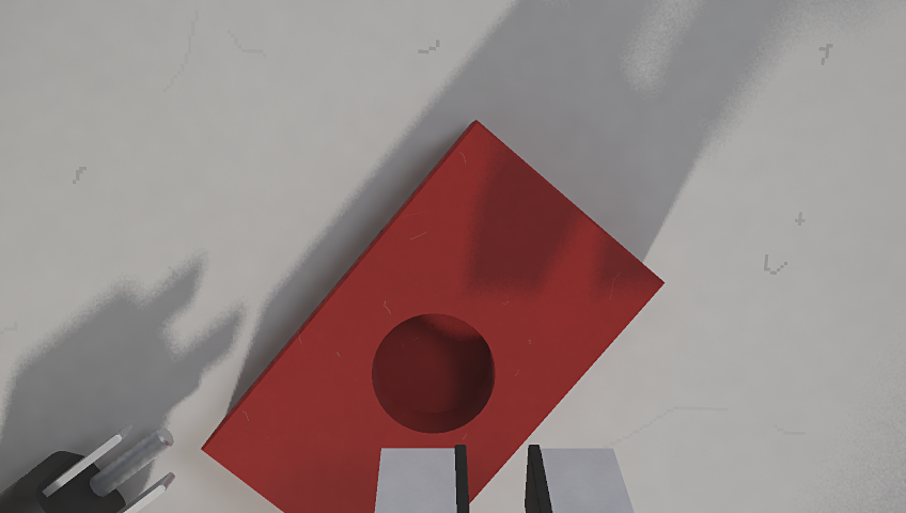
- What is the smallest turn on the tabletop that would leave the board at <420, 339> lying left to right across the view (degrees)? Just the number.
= 50
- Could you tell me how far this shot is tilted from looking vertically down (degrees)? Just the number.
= 8
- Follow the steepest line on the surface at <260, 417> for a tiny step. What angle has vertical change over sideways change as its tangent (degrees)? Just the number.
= 0
